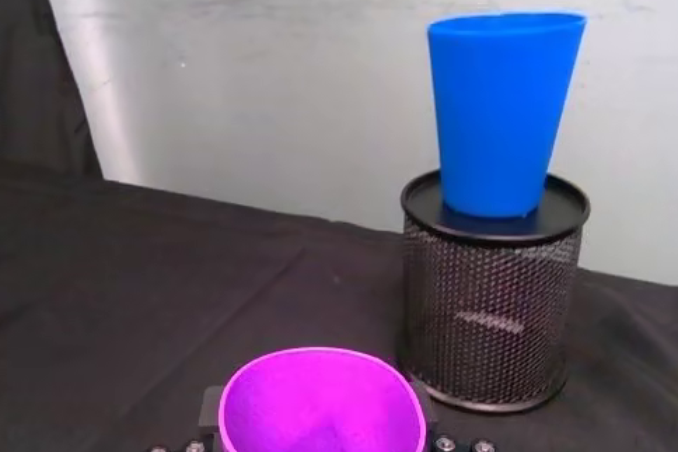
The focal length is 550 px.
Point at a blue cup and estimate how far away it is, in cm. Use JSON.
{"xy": [502, 67], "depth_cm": 21.4}
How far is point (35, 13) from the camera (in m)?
0.825
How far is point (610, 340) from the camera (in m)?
0.309
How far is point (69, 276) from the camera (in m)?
0.431
